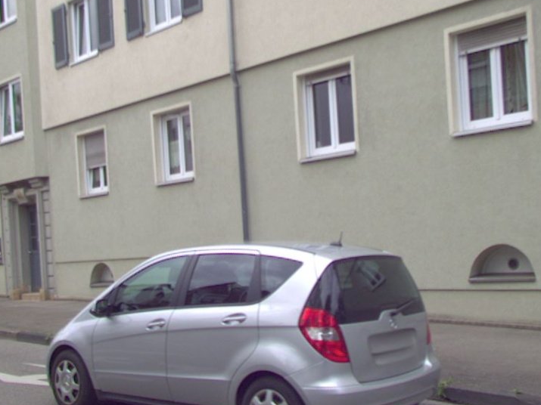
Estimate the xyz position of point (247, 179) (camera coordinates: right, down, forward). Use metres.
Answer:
(-0.43, -0.39, 13.54)

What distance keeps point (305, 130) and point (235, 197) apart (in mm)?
1901

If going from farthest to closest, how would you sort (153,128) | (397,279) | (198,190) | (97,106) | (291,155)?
(97,106) → (153,128) → (198,190) → (291,155) → (397,279)

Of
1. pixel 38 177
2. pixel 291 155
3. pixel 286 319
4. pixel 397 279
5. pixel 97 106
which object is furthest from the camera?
pixel 38 177

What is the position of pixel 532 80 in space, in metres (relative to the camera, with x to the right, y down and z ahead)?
(3.36, -1.52, 9.99)

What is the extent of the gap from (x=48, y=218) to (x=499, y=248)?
37.6 ft

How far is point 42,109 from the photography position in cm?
1820

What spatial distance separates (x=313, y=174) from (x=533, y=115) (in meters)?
3.69

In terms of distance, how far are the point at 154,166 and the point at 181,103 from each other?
146cm

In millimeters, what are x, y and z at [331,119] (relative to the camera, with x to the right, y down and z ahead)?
(973, -1307, 12492)

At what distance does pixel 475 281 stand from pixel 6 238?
16.4m

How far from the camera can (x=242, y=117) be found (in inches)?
535

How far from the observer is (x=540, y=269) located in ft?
32.6

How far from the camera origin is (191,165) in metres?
14.7

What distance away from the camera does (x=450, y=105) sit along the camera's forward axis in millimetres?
10802

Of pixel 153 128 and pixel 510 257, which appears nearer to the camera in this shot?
pixel 510 257

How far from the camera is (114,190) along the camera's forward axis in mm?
16270

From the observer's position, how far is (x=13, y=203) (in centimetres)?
1952

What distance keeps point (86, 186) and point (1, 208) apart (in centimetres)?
395

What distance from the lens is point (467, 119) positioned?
10.8m

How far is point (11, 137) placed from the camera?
19045 mm

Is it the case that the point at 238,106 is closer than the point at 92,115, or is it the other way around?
the point at 238,106
